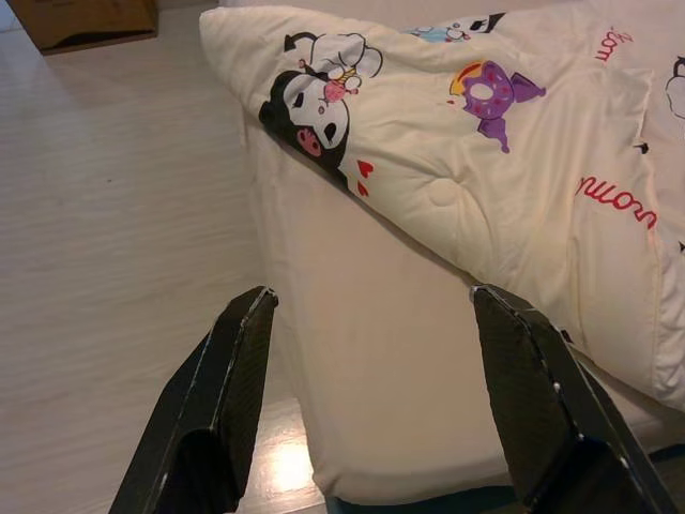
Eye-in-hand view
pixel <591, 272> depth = 42.9 cm
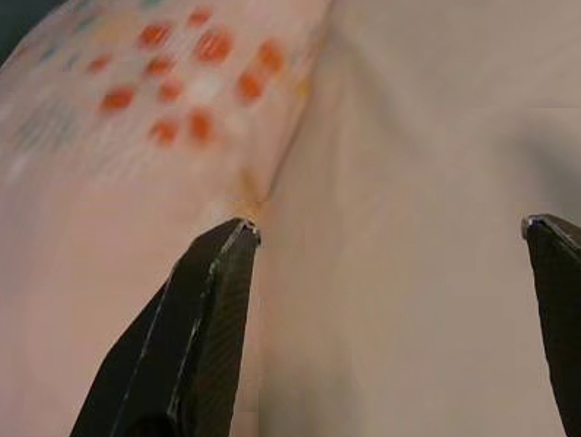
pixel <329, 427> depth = 45.5 cm
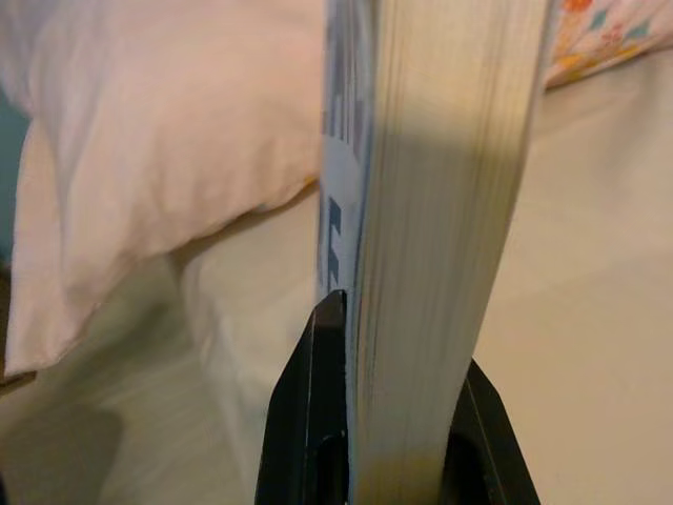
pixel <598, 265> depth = 26.7 cm
